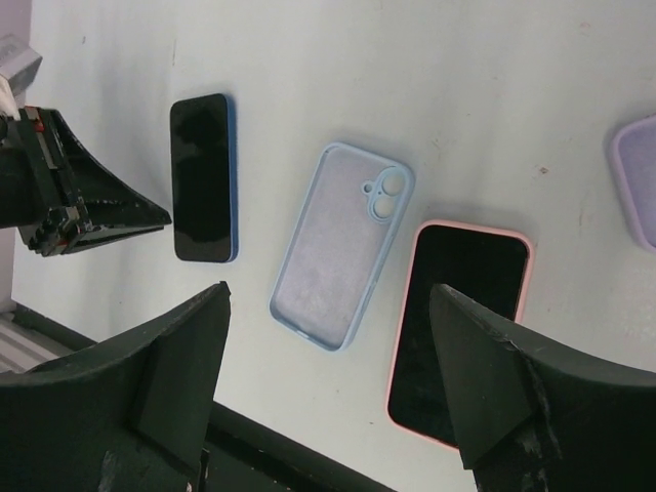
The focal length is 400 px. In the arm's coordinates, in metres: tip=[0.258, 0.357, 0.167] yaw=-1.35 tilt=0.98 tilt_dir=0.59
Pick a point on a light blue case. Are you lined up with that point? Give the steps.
Light blue case: at (361, 190)
Where the gripper would land if lowered vertically: (427, 273)
Error right in the image ≈ -0.053 m
Error up in the image ≈ 0.061 m
Image right, in the arm's axes = (cos(yaw), sin(yaw)) = (cos(-1.35), sin(-1.35)) = (0.219, -0.976)
Image up, in the arm's axes = (-sin(yaw), cos(yaw)) = (0.976, 0.219)
Move = error right * image right + error up * image up = -0.053 * (0.219, -0.976) + 0.061 * (0.976, 0.219) = (0.048, 0.065) m
Goal = tip + move = (0.258, 0.357) + (0.048, 0.065) = (0.306, 0.422) m
Distance to move = sqrt(0.048^2 + 0.065^2) = 0.081 m
Lined up (within 0.02 m)? 0.081 >= 0.02, so no
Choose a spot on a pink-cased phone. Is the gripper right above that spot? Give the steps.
Pink-cased phone: at (454, 224)
Where the gripper would land if lowered vertically: (427, 273)
Error right in the image ≈ 0.018 m
Error up in the image ≈ 0.033 m
Image right, in the arm's axes = (cos(yaw), sin(yaw)) = (cos(-1.35), sin(-1.35)) = (0.219, -0.976)
Image up, in the arm's axes = (-sin(yaw), cos(yaw)) = (0.976, 0.219)
Move = error right * image right + error up * image up = 0.018 * (0.219, -0.976) + 0.033 * (0.976, 0.219) = (0.036, -0.010) m
Goal = tip + move = (0.258, 0.357) + (0.036, -0.010) = (0.294, 0.347) m
Distance to move = sqrt(0.036^2 + (-0.010)^2) = 0.037 m
Lined up (within 0.02 m)? 0.037 >= 0.02, so no
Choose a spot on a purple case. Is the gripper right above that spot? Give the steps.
Purple case: at (633, 144)
Where the gripper would land if lowered vertically: (427, 273)
Error right in the image ≈ 0.116 m
Error up in the image ≈ 0.077 m
Image right, in the arm's axes = (cos(yaw), sin(yaw)) = (cos(-1.35), sin(-1.35)) = (0.219, -0.976)
Image up, in the arm's axes = (-sin(yaw), cos(yaw)) = (0.976, 0.219)
Move = error right * image right + error up * image up = 0.116 * (0.219, -0.976) + 0.077 * (0.976, 0.219) = (0.101, -0.096) m
Goal = tip + move = (0.258, 0.357) + (0.101, -0.096) = (0.359, 0.261) m
Distance to move = sqrt(0.101^2 + (-0.096)^2) = 0.139 m
Lined up (within 0.02 m)? 0.139 >= 0.02, so no
